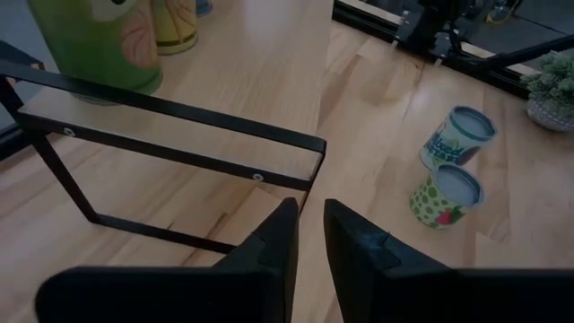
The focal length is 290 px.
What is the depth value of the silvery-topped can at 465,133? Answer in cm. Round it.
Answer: 38 cm.
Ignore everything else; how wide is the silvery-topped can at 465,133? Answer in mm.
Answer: 59 mm.
